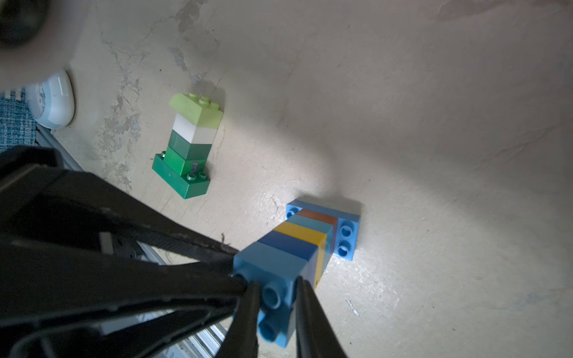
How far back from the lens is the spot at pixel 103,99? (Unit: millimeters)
324 millimeters

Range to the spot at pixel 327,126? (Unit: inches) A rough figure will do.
7 inches

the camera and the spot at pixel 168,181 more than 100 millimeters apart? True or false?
true

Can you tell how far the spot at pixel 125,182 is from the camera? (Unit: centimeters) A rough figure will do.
33 centimeters

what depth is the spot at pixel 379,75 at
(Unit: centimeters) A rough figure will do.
17 centimeters

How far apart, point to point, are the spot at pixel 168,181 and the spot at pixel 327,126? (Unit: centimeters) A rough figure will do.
18 centimeters

